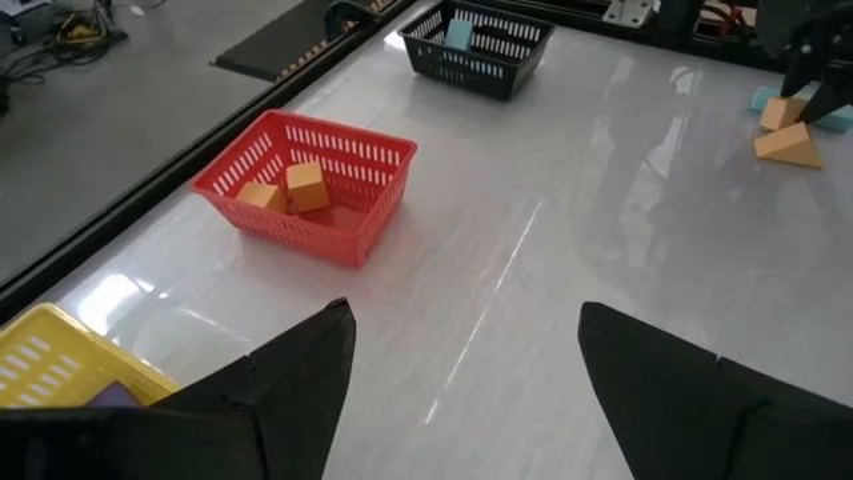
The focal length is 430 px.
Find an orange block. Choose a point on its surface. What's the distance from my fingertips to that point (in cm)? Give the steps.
Where the fingertips would meet: pixel (470, 319), depth ≈ 11.0 cm
Orange block: pixel (307, 186), depth ≈ 37.1 cm
Ahead = object depth − fingertip depth = 37.1 − 11.0 = 26.1 cm
Right of the fingertips ≈ -11.6 cm
Down from the fingertips ≈ -6.9 cm
Distance = √(ahead² + right² + down²) = √(26.1² + (-11.6)² + (-6.9)²) = 29.4 cm
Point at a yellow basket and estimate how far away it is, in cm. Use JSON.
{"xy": [63, 362], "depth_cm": 27.8}
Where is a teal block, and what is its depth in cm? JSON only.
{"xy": [460, 31], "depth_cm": 53.3}
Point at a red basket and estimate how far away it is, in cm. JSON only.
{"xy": [363, 158], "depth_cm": 38.1}
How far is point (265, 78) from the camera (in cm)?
215.4
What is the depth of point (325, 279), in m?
0.346
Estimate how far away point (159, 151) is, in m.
1.837
